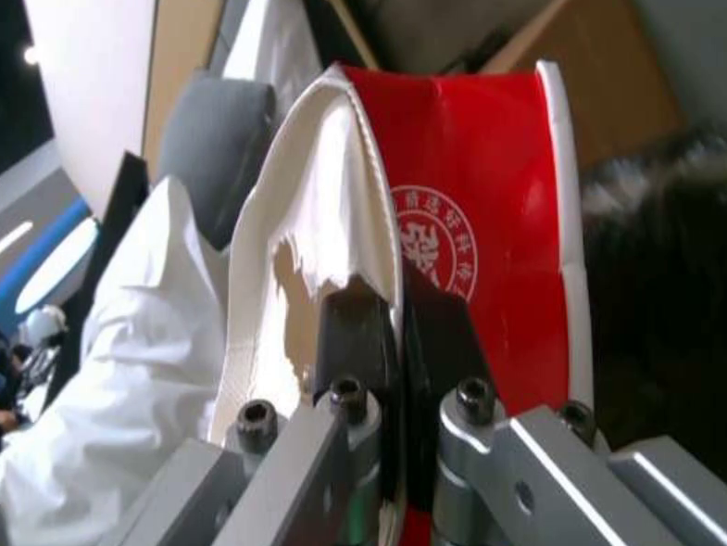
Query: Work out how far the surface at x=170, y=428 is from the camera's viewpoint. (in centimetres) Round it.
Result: 51 centimetres
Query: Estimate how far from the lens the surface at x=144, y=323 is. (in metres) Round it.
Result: 0.51 metres
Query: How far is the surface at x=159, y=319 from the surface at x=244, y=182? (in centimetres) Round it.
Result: 24 centimetres
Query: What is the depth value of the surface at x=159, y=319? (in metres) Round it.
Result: 0.52 metres
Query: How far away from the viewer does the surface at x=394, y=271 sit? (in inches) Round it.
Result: 5 inches
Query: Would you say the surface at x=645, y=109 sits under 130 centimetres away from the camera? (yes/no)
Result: Yes
